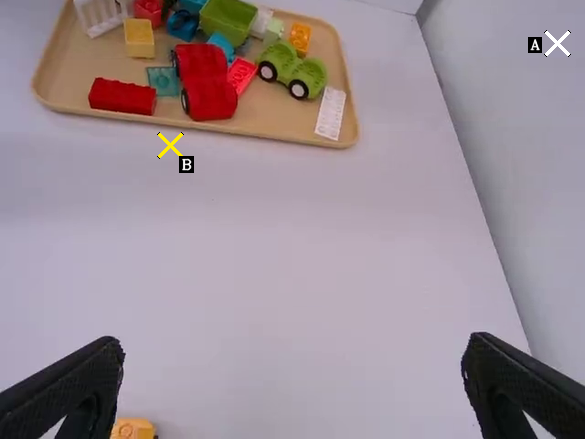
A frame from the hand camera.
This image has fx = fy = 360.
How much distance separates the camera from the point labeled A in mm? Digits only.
434

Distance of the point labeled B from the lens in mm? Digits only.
398

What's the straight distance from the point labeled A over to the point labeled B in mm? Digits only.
479

